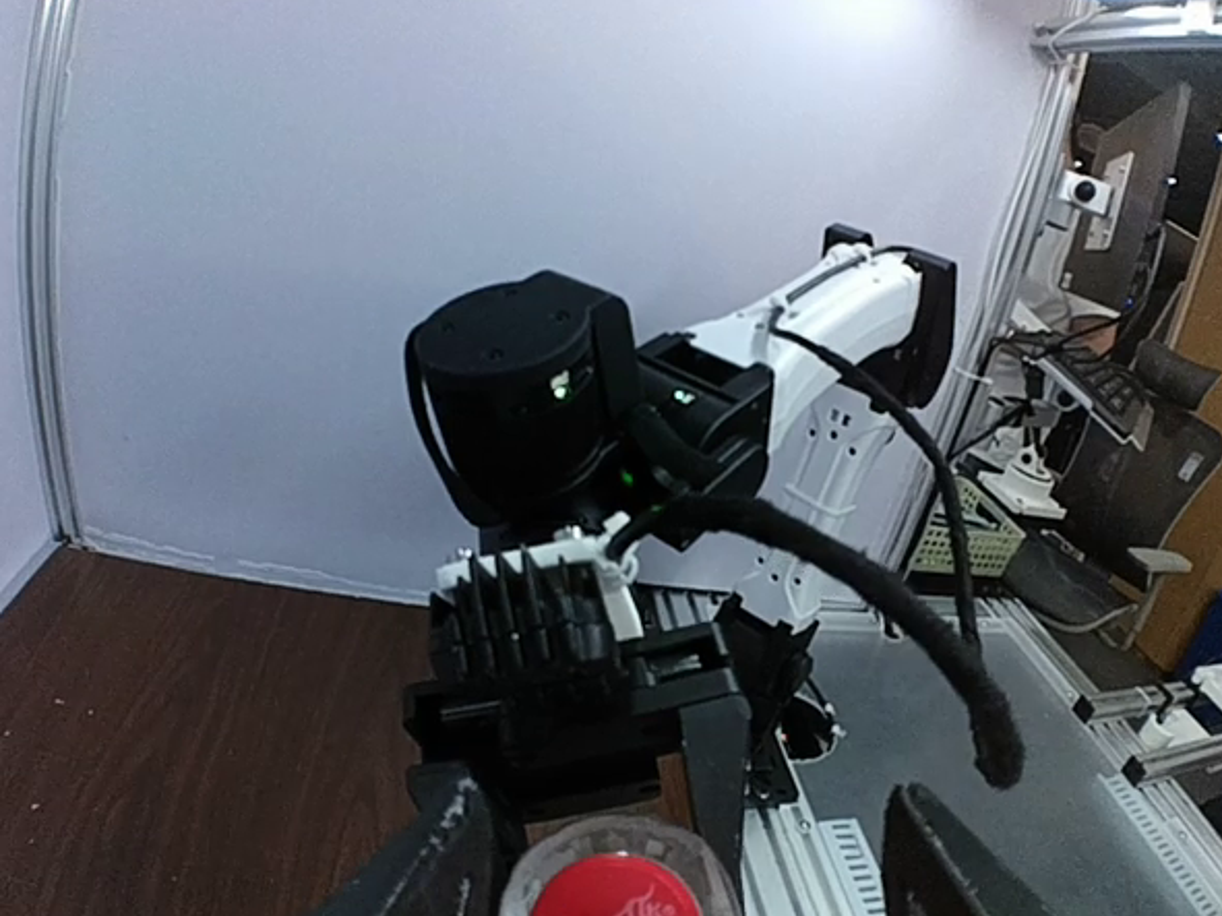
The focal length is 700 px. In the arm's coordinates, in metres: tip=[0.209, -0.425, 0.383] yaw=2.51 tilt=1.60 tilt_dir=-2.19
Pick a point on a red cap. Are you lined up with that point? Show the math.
Red cap: at (608, 894)
Spot straight below the gripper: (658, 903)
Offset right in the picture ≈ -0.009 m
Offset up in the picture ≈ 0.002 m
Picture right, in the arm's axes = (cos(yaw), sin(yaw)) = (cos(2.51), sin(2.51)) = (-0.807, 0.590)
Picture up, in the arm's axes = (-sin(yaw), cos(yaw)) = (-0.590, -0.807)
Move = offset right × picture right + offset up × picture up = -0.009 × (-0.807, 0.590) + 0.002 × (-0.590, -0.807) = (0.006, -0.007) m
New position = tip + move = (0.209, -0.425) + (0.006, -0.007) = (0.215, -0.432) m
Length of the move = √(0.006² + (-0.007)²) = 0.009 m
Lined up (within 0.02 m)? 0.009 < 0.02, so yes
